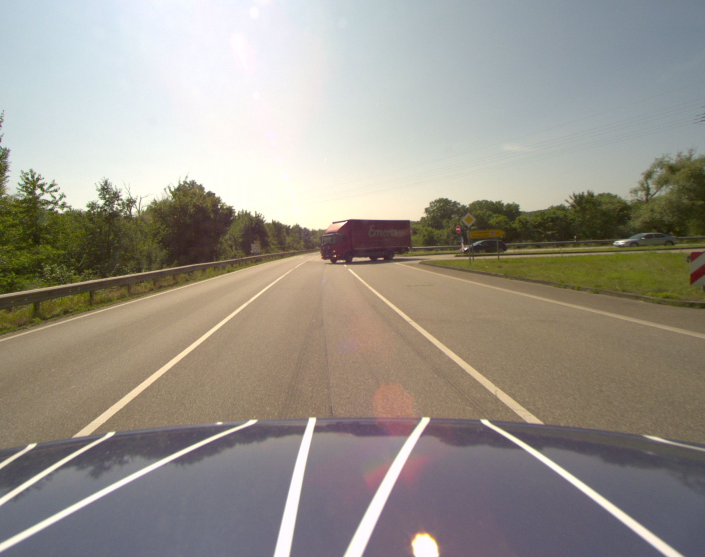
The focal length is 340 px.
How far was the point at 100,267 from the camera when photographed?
19.1 meters

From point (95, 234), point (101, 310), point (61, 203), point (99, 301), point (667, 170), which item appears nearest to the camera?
point (101, 310)

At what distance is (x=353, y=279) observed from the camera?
52.2 ft

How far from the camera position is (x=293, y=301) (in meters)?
10.2

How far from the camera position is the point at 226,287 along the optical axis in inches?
552

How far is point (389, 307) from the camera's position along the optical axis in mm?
9100

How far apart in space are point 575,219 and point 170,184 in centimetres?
5516

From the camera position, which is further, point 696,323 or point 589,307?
point 589,307

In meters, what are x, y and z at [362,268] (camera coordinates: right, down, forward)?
(0.46, -0.69, 22.61)

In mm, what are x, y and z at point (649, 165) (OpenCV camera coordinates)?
(43569, -17069, 54541)

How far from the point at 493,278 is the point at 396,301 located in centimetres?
673

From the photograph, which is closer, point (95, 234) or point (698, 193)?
point (95, 234)

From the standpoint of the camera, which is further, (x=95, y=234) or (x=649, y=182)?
(x=649, y=182)

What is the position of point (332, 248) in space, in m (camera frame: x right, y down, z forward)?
(-1.92, -2.60, 28.12)

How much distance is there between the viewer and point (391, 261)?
30007mm

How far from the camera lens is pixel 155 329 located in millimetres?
6749

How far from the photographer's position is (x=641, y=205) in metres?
52.3

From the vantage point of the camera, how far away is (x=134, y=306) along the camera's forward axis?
968cm

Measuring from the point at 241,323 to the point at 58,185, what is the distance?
1895cm

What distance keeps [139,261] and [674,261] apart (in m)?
29.4

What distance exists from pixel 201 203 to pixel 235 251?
615 inches

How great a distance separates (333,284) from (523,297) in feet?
22.6

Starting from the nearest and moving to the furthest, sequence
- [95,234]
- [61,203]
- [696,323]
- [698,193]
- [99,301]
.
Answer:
[696,323] < [99,301] < [61,203] < [95,234] < [698,193]
